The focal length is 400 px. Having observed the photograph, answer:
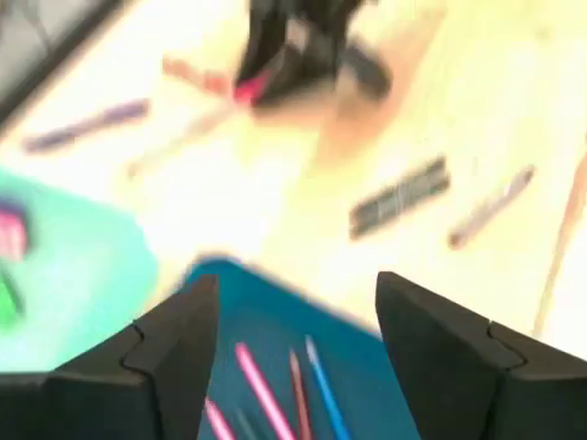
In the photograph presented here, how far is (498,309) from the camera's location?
0.874 ft

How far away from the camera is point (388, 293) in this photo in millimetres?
98

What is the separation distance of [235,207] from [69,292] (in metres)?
0.146

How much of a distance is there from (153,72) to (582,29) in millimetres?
403

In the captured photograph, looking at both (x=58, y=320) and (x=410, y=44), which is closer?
(x=58, y=320)

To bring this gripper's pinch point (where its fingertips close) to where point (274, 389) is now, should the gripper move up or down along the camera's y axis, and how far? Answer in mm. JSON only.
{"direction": "down", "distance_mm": 89}

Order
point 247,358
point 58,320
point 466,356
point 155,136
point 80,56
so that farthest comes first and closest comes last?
point 80,56, point 155,136, point 58,320, point 247,358, point 466,356

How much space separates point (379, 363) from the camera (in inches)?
10.00

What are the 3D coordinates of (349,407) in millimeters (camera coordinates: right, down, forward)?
(34, 116, 245)

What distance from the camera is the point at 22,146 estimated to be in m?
0.364

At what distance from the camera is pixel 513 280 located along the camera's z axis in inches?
10.80

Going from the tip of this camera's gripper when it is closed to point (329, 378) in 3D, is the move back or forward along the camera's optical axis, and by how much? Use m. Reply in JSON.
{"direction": "forward", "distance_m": 0.144}

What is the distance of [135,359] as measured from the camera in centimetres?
5.9

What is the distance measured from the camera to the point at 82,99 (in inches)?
15.35

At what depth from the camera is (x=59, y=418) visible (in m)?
0.035

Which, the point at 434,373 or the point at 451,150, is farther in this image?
the point at 451,150

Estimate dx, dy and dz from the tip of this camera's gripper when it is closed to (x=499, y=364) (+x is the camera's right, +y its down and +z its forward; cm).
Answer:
(3.0, 0.2, -4.8)

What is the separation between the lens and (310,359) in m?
0.259

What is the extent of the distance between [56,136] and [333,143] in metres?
0.263

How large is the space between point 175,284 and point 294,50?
227 millimetres

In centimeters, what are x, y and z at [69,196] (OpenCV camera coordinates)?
(-19.9, -2.1, 33.5)

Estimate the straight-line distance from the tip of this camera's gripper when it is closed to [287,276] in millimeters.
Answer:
179

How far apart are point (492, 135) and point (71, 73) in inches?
16.43

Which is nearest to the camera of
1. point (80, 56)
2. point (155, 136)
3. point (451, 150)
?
point (451, 150)

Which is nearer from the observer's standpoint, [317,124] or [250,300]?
[250,300]

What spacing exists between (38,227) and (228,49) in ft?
0.824

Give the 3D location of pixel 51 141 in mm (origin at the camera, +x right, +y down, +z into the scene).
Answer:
(-233, -76, 364)
